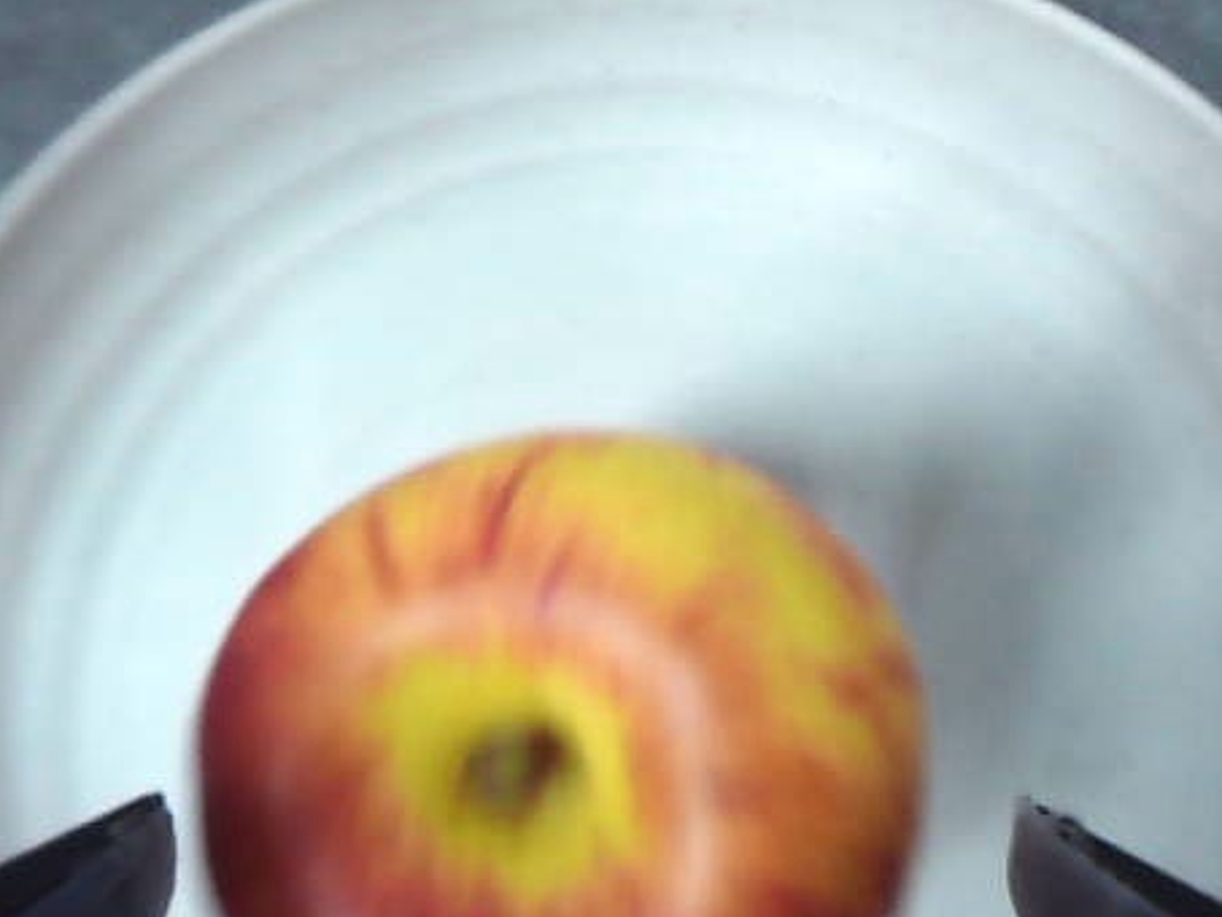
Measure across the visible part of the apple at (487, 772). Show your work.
Physical size: about 6.0 cm
Endpoints: (200, 772), (921, 772)
Size in pixels = 921 - 200 = 721 px
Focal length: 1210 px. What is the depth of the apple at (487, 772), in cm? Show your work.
Depth = focal length * physical size / size in pixels = 1210 * 6.0 / 721 = 10.1 cm
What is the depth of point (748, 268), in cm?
16.8
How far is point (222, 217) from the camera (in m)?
0.17
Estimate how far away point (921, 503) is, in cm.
16.6
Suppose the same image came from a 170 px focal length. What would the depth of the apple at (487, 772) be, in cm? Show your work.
Depth = focal length * physical size / size in pixels = 170 * 6.0 / 721 = 1.4 cm
